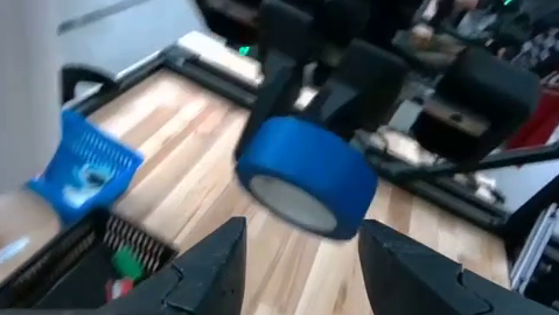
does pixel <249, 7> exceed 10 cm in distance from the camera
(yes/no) yes
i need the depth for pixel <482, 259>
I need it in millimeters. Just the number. 658
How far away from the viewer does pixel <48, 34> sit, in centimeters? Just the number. 23.9
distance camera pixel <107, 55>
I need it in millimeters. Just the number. 2194
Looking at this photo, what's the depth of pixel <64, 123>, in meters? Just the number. 0.504
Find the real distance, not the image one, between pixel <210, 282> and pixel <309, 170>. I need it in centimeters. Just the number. 8.7
